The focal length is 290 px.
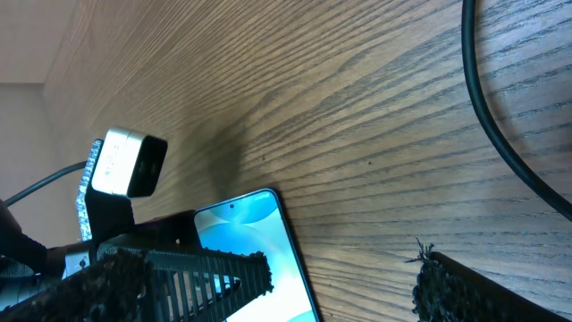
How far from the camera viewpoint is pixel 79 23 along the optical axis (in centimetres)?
47.1

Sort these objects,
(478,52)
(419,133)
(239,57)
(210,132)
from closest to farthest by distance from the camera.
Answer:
(478,52)
(419,133)
(239,57)
(210,132)

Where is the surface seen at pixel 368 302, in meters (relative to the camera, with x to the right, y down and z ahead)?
(0.058, 0.097, 0.196)

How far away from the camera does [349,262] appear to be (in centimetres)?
20.0

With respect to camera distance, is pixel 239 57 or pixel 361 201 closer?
pixel 361 201

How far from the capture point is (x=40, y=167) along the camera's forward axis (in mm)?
761

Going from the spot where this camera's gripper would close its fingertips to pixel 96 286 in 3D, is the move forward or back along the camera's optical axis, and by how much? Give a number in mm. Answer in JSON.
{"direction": "back", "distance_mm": 23}

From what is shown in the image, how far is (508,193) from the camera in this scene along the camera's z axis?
0.431ft

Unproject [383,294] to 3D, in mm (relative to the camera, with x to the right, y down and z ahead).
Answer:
(65, 87, 186)

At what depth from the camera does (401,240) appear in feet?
0.56

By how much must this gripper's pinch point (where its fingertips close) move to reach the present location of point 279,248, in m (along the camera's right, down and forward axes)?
(-0.003, 0.036, 0.137)

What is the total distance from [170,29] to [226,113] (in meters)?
0.12

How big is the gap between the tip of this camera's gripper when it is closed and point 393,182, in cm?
9.9

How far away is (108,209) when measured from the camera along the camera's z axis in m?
0.19

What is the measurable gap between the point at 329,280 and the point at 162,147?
156 millimetres

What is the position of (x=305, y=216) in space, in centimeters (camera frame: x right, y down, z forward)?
(1.6, 4.3, 21.9)

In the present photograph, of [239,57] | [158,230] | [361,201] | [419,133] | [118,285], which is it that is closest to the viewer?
[118,285]

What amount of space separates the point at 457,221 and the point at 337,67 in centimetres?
10.8

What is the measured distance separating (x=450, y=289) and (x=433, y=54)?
11.0cm

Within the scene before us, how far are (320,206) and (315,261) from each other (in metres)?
0.05

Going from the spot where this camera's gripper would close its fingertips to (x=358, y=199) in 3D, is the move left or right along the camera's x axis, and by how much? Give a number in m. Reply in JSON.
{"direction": "right", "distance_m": 0.048}

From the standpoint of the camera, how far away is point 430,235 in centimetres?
15.9

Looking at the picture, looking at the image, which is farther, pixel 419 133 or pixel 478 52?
pixel 419 133

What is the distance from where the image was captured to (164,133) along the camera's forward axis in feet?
1.13

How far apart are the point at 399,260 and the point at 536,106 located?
0.10 metres

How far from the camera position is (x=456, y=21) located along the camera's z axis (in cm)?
13.1

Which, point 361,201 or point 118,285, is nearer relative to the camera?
point 118,285
